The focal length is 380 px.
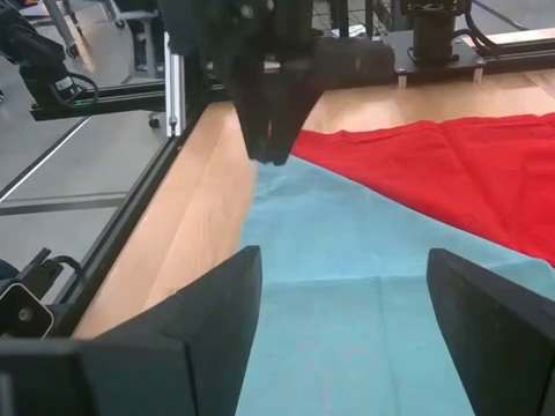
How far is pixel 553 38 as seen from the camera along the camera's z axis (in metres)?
0.544

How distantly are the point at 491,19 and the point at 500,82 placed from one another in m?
3.783

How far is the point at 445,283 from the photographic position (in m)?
0.094

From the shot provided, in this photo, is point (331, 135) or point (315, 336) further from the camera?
point (331, 135)

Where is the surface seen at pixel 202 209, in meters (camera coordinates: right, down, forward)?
(-0.073, 0.002, 0.380)

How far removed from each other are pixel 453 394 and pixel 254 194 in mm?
246

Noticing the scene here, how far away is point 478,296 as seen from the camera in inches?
3.05

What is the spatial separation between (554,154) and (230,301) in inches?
15.37

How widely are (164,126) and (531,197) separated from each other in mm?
465

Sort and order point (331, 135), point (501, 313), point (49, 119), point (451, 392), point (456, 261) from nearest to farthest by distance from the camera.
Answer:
point (501, 313), point (456, 261), point (451, 392), point (331, 135), point (49, 119)

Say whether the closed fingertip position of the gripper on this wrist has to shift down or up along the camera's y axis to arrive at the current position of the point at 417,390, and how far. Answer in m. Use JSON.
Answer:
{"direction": "down", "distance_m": 0.083}

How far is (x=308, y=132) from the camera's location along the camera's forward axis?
0.447 m

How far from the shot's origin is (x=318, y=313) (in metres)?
0.254

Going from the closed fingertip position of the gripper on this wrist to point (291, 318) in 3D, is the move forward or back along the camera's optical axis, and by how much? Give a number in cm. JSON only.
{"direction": "forward", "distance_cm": 14.7}

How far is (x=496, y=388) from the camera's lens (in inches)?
2.84

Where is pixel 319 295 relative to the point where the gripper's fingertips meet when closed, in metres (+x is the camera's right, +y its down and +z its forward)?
(0.009, 0.044, 0.158)

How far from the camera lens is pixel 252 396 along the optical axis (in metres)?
0.218

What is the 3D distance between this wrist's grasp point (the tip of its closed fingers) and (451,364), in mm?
146

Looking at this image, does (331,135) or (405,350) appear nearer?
(405,350)

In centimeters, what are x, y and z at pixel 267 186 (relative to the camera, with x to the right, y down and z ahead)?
(-0.9, -2.2, 38.3)

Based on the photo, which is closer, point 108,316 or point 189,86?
point 108,316

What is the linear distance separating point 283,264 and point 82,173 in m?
2.451

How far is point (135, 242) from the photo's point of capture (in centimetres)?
36.0

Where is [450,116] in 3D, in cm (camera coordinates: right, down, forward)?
(21.2, -11.3, 43.9)

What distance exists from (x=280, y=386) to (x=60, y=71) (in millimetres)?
637

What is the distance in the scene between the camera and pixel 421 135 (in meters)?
0.403

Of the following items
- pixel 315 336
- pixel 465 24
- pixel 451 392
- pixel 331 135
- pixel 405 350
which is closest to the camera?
pixel 451 392
